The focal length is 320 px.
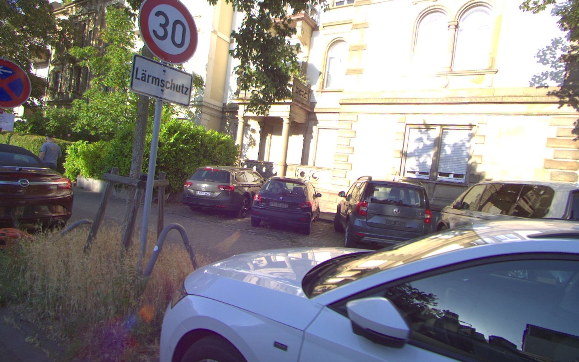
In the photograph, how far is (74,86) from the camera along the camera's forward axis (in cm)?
2753

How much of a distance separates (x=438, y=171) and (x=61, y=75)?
32447 mm

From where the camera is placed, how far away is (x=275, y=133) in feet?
55.4

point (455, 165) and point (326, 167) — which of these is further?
point (326, 167)

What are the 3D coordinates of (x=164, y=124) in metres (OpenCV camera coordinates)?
(-4.24, -1.84, 10.95)

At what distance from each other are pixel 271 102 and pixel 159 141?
7.01 metres

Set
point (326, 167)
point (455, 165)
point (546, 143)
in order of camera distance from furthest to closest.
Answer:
1. point (326, 167)
2. point (455, 165)
3. point (546, 143)

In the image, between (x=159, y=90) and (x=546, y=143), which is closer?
(x=159, y=90)

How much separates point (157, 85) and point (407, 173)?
1065cm

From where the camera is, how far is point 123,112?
14.6m

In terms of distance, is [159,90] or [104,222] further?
[104,222]

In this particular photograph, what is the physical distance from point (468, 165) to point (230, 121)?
40.4 feet

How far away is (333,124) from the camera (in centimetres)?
1502

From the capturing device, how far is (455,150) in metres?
11.2

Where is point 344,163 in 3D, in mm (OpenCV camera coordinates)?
(2224, -666, 12982)

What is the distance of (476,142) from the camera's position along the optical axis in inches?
419

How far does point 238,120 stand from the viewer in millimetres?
18082

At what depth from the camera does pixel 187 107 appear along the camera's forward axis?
3238 millimetres

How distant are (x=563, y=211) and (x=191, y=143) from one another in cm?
995

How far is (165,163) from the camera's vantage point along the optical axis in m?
10.6

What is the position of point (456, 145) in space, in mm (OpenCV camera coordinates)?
(5785, -1192, 11189)

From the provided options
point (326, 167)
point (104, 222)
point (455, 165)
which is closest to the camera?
point (104, 222)

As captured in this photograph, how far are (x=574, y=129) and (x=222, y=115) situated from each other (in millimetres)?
15455
